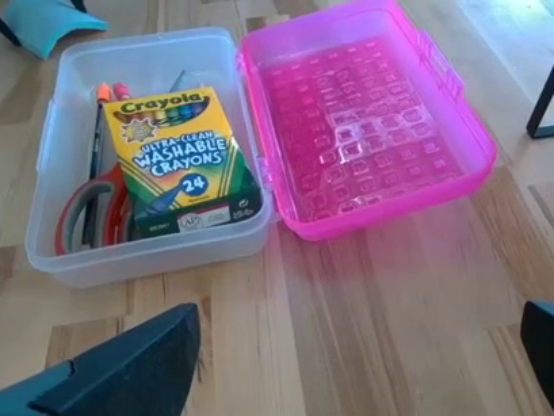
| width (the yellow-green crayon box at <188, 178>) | 7 centimeters |
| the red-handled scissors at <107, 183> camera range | 28 centimeters |
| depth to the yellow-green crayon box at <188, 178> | 25 centimeters |
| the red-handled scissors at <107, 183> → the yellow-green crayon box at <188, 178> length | 7 centimeters |
